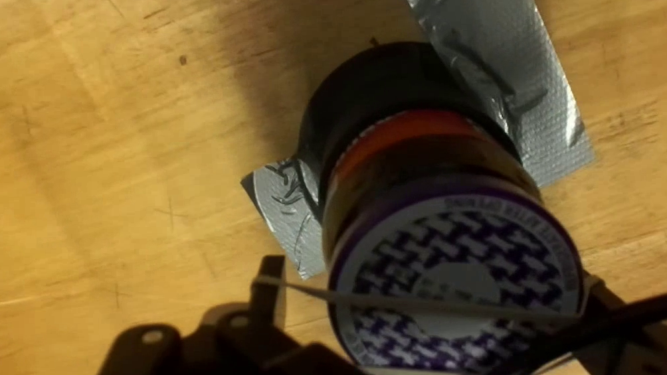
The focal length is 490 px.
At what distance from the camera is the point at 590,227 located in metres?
0.263

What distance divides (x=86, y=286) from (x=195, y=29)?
0.545 ft

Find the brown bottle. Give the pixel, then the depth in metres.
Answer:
(429, 156), 0.135 metres

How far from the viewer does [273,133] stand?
249 mm

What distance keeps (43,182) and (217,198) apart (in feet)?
0.313

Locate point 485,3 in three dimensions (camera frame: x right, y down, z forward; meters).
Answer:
(0.068, -0.083, 0.224)

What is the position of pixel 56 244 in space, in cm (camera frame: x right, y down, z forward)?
(-16.0, 3.3, 27.7)

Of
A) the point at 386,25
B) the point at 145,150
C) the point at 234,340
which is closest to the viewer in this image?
the point at 234,340

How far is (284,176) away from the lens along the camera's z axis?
257 mm

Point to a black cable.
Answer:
(662, 304)

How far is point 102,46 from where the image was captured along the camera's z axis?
23.6 cm

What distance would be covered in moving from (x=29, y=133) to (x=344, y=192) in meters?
0.194

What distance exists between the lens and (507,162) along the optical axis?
0.138 metres

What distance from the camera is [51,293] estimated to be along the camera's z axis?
28.9 cm

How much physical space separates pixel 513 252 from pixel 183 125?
0.604 ft

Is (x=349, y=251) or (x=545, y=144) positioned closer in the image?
(x=349, y=251)

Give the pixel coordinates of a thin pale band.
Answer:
(415,304)

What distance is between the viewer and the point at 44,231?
0.899 feet

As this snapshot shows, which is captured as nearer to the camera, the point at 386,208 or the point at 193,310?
the point at 386,208

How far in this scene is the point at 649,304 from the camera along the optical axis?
0.382 feet
